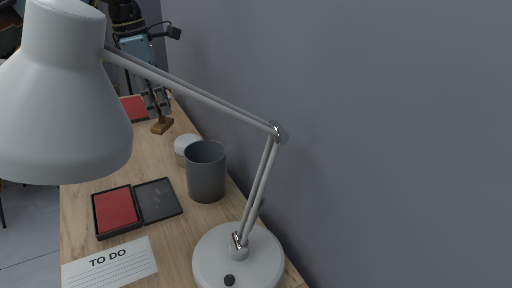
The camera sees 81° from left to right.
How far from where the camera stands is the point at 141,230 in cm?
51.8

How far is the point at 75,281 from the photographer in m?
0.433

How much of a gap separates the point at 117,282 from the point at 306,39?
0.422m

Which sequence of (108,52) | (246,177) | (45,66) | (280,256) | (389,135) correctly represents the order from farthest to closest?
(246,177), (280,256), (389,135), (108,52), (45,66)

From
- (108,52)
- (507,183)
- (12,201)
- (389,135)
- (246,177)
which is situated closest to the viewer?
(507,183)

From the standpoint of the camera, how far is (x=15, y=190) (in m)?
2.152

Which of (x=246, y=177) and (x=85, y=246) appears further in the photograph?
(x=246, y=177)

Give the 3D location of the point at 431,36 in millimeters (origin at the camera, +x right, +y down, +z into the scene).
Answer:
(128, -79, 219)

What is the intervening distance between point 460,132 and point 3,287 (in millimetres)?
2123

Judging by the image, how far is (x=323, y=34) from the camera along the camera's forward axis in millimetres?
317

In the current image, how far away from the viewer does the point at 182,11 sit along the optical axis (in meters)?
0.728

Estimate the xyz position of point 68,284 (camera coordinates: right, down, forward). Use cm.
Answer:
(-26.8, 20.1, 42.9)

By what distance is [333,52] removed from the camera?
0.311 metres

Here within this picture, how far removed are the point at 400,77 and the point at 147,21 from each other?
2.417 metres

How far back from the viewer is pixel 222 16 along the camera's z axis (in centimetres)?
53.1

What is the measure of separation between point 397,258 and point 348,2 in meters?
0.252

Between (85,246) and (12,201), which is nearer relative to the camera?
(85,246)

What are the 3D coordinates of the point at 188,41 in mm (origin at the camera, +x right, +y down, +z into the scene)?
(-167, -253, 742)

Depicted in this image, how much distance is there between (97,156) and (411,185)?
0.269 meters

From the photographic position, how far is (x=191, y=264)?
0.467 m

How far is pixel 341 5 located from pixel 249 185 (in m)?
0.396

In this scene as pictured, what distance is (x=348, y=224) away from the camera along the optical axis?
0.354 metres

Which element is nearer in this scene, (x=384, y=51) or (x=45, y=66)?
(x=45, y=66)
